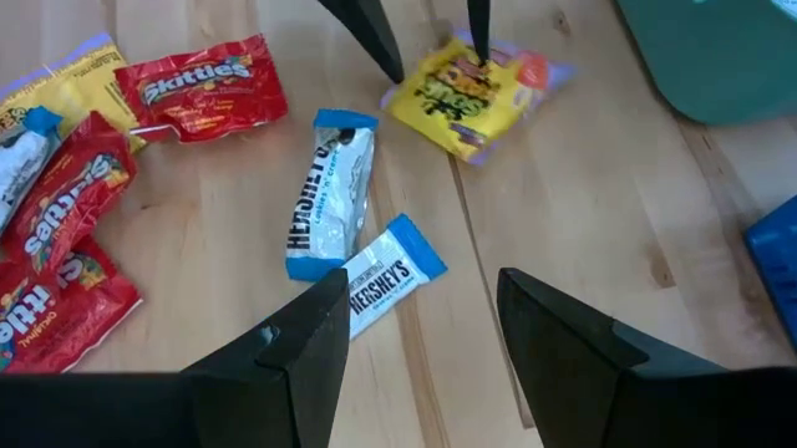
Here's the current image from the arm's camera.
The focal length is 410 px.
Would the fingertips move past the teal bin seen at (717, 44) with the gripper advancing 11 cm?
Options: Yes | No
Yes
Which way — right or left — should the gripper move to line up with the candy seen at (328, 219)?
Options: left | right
left
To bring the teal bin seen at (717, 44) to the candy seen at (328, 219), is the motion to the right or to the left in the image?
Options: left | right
left
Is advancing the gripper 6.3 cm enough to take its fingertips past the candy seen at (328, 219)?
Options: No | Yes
No
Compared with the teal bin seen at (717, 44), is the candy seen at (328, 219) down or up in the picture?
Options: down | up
down
